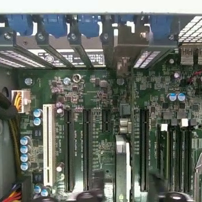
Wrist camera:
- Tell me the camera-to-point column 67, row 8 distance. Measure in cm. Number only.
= 10.5
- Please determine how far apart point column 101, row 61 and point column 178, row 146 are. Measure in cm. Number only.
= 12.5
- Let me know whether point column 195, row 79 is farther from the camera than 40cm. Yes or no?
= No
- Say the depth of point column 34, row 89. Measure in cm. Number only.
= 25.8
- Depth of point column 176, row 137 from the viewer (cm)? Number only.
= 24.9
